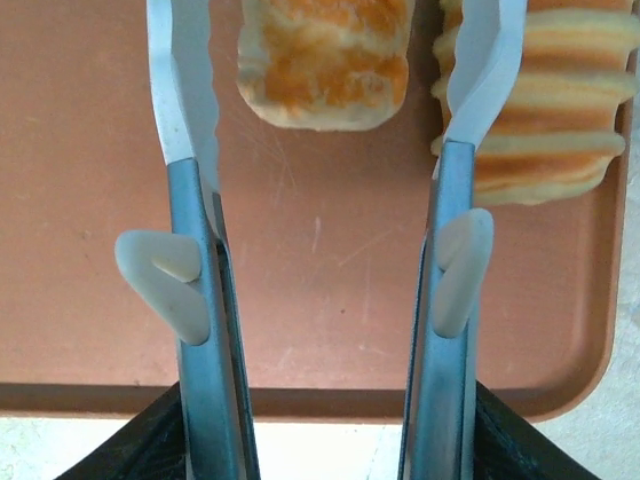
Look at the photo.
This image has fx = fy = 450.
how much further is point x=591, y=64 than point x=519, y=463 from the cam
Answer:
8 centimeters
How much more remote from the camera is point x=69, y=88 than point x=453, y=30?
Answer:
3 centimeters
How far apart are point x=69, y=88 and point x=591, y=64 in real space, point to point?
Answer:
19 centimeters
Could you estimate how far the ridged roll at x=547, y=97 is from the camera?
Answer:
14 centimeters
